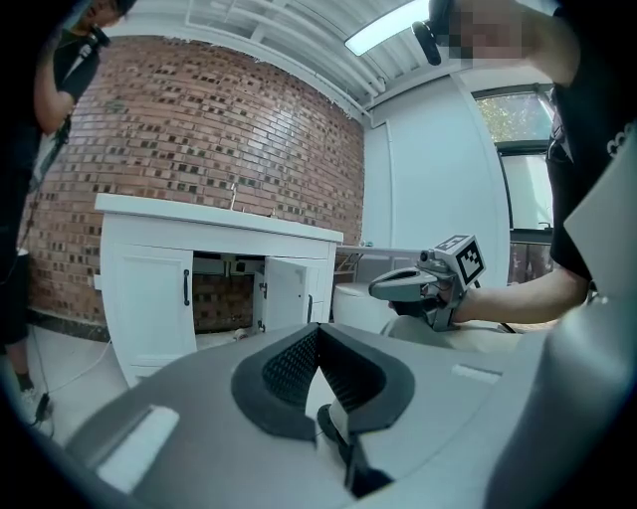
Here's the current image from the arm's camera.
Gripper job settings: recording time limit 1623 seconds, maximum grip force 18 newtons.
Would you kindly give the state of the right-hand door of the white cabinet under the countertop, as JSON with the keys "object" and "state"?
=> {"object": "right-hand cabinet door", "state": "open"}
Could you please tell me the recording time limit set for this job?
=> The recording time limit is 1623 seconds.
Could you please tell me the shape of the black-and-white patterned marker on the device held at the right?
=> Roughly square
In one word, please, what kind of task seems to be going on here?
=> Demonstration
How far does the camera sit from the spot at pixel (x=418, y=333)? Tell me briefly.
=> About 0.7 feet from the camera.
